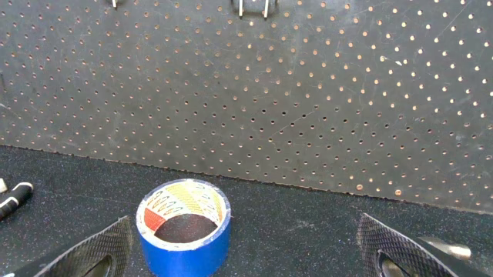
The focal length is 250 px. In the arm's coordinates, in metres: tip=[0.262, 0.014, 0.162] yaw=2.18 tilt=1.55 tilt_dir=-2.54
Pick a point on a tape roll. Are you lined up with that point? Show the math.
Tape roll: at (185, 223)
Spot straight below the gripper: below the image
Gap right in the image ≈ -0.060 m
Gap up in the image ≈ 0.136 m
Image right, in the arm's axes = (cos(yaw), sin(yaw)) = (cos(2.18), sin(2.18)) = (-0.572, 0.820)
Image up, in the arm's axes = (-sin(yaw), cos(yaw)) = (-0.820, -0.572)
Move = gap right * image right + gap up * image up = -0.060 * (-0.572, 0.820) + 0.136 * (-0.820, -0.572) = (-0.077, -0.127) m
Target = tip + move = (0.262, 0.014) + (-0.077, -0.127) = (0.185, -0.113) m
Length of the move = sqrt((-0.077)^2 + (-0.127)^2) = 0.149 m
Lined up (within 0.02 m)? 0.149 >= 0.02, so no
